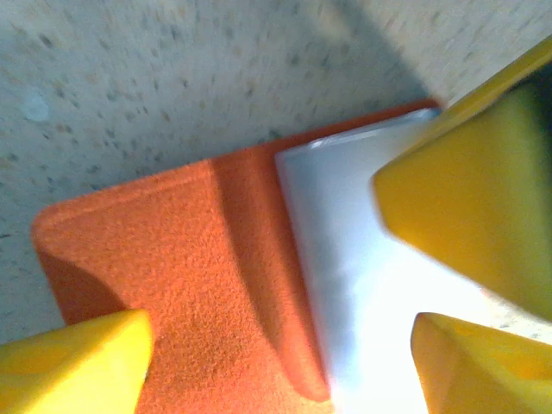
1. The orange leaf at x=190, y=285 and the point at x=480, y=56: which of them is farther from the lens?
It would be the point at x=480, y=56.
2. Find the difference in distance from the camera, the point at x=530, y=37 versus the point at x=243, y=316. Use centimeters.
Around 3.0 cm, I think.
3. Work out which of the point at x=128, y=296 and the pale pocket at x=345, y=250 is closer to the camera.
The point at x=128, y=296, it seems.
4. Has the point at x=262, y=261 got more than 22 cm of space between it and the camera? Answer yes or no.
no
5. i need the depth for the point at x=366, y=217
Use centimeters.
The camera is 13.0 cm from the point at x=366, y=217.
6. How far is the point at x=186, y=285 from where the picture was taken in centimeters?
Roughly 11.2 cm from the viewpoint.
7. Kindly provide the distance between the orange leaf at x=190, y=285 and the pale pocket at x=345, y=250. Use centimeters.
I get 5.8 cm.
